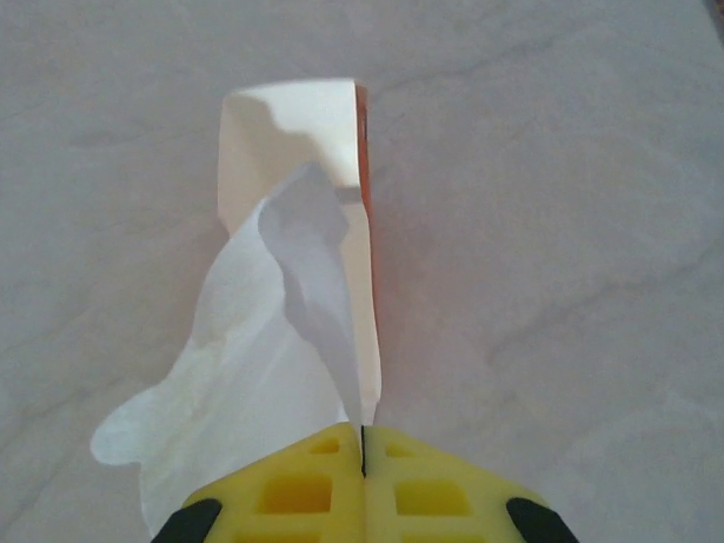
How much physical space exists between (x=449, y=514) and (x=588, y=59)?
0.324m

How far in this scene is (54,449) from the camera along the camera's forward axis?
24.0cm

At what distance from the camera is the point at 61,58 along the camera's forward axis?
11.80 inches

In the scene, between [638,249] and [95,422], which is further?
[638,249]

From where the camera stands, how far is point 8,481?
0.235 m

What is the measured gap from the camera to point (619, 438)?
0.246m

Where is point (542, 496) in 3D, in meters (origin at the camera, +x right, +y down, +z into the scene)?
(0.093, 0.117, 0.238)

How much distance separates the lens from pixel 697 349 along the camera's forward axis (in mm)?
259

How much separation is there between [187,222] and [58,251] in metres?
0.077

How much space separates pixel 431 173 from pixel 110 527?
261 mm

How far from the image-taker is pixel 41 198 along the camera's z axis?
275 mm

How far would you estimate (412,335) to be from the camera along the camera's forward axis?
0.258 m

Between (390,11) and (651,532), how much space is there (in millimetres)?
344

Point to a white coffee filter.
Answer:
(250, 369)

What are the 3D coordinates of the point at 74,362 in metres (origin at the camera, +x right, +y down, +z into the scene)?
(-0.159, 0.050, 0.251)

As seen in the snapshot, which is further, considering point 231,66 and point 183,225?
point 231,66

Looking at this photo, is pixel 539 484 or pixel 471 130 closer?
pixel 539 484

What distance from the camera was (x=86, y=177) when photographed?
0.915 feet
